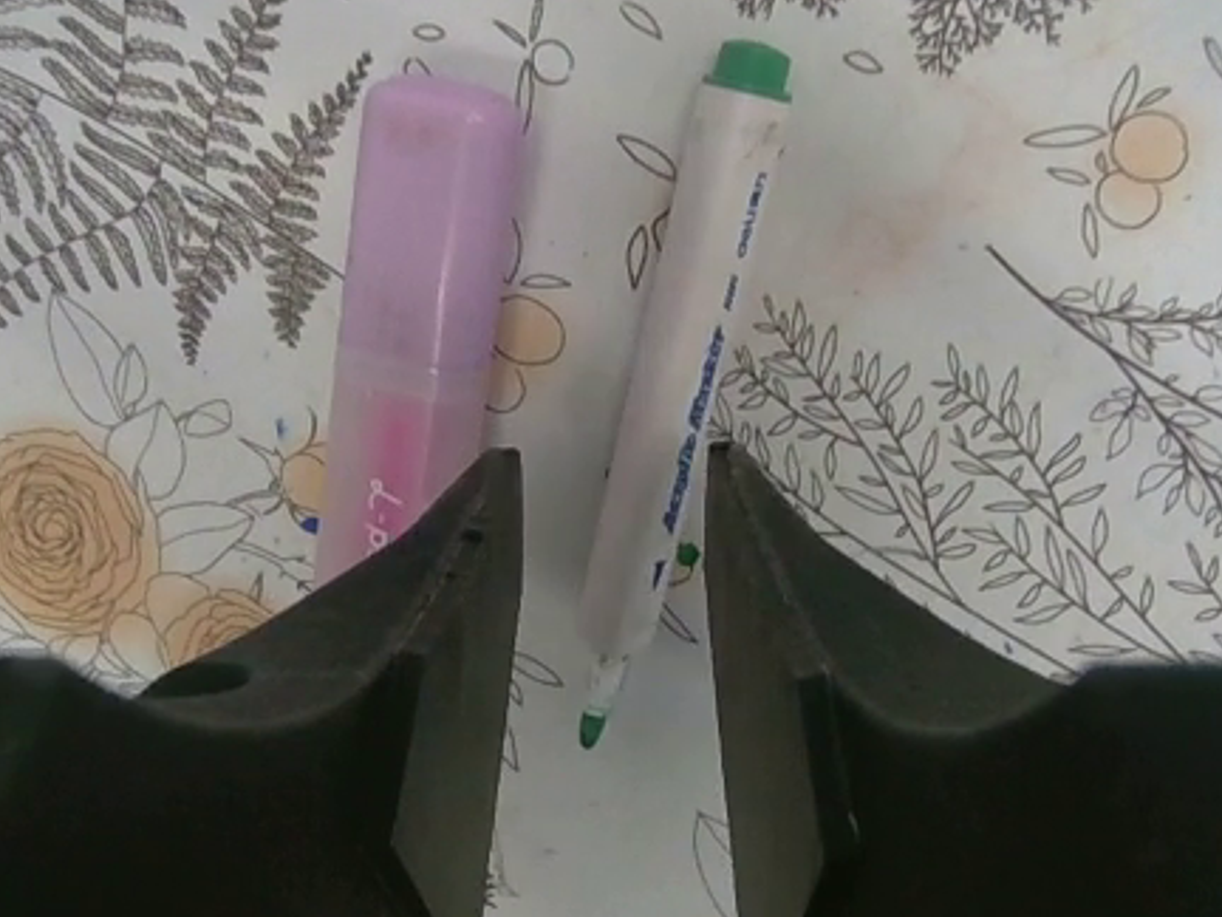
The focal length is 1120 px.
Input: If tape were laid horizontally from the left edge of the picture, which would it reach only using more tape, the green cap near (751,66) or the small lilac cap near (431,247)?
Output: the green cap
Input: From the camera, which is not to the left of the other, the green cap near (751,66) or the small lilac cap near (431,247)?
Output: the green cap
